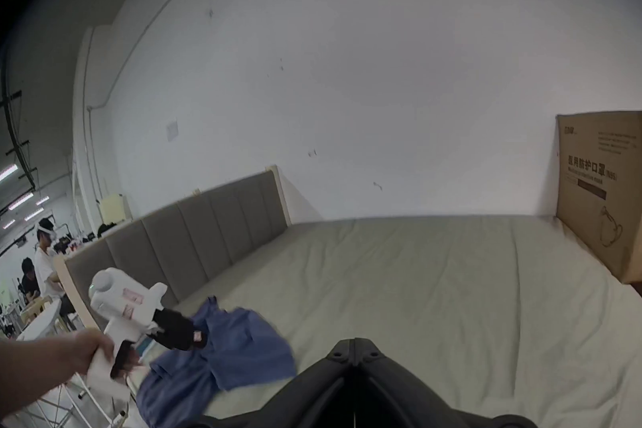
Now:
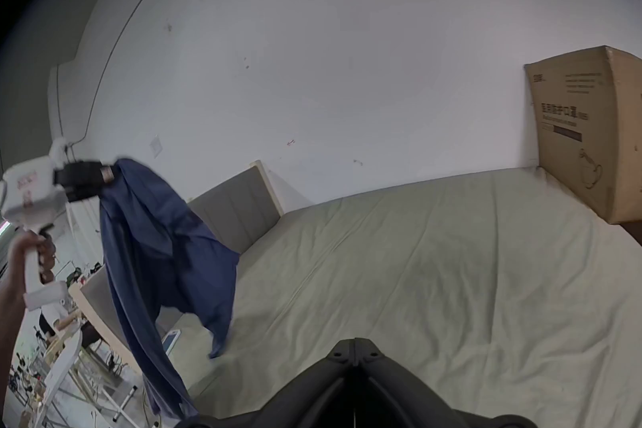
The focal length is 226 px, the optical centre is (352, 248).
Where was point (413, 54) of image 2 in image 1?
[453, 87]
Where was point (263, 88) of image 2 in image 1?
[295, 91]
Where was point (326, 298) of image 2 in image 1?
[336, 328]
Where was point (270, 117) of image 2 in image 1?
[296, 122]
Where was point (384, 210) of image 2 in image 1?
[401, 239]
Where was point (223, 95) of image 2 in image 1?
[251, 90]
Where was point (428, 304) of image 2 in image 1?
[450, 350]
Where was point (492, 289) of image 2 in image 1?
[514, 341]
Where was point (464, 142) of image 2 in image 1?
[487, 184]
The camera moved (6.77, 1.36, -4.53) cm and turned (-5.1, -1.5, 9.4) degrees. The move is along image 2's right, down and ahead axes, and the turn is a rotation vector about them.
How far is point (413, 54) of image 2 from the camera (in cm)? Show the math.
Same point in image 1: (453, 87)
Lens distortion: too large to triangulate
Depth by eye ≈ 74.3 cm
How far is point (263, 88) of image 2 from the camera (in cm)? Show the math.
Same point in image 1: (295, 91)
Lens distortion: too large to triangulate
Depth by eye ≈ 99.4 cm
